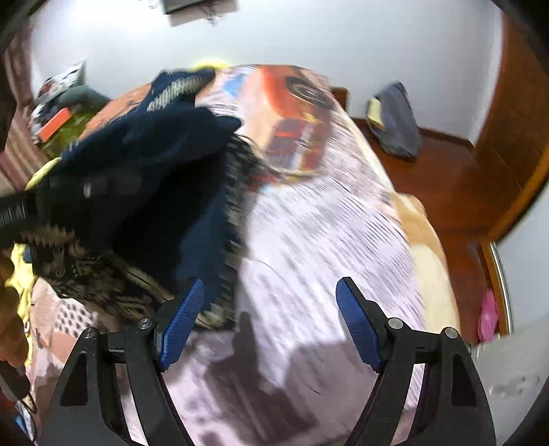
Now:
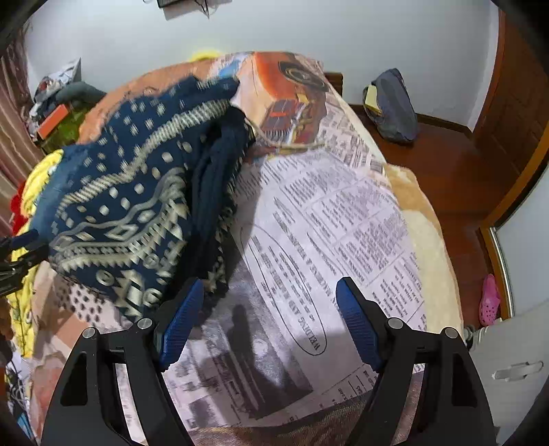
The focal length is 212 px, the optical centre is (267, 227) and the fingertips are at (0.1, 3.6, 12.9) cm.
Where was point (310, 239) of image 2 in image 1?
[317, 279]
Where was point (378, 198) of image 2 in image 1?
[386, 233]
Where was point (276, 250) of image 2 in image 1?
[282, 288]
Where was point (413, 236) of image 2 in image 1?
[420, 275]
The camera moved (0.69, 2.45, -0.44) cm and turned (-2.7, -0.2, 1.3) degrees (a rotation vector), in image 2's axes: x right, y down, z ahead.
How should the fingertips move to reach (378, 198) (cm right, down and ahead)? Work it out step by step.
Same point in image 1: (386, 233)
Lens distortion: too large to triangulate
Depth ≈ 20.0 cm
Right of the camera ≈ 11.7 cm
Down from the camera ≈ -3.1 cm
Offset = (right, down, depth) - fingertips = (11.7, -3.1, 20.0) - (0.1, 3.6, 12.9) = (11.6, -6.7, 7.1) cm
If I closed now, would that point be between the fingertips? no
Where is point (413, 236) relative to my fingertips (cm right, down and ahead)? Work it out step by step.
Same point in image 1: (420, 275)
Lens distortion: too large to triangulate
Depth ≈ 17.2 cm
Right of the camera ≈ 14.3 cm
Down from the camera ≈ 0.9 cm
Offset = (right, down, depth) - fingertips = (14.3, 0.9, 17.2) - (0.1, 3.6, 12.9) = (14.2, -2.7, 4.3) cm
If I closed now, would that point be between the fingertips? no
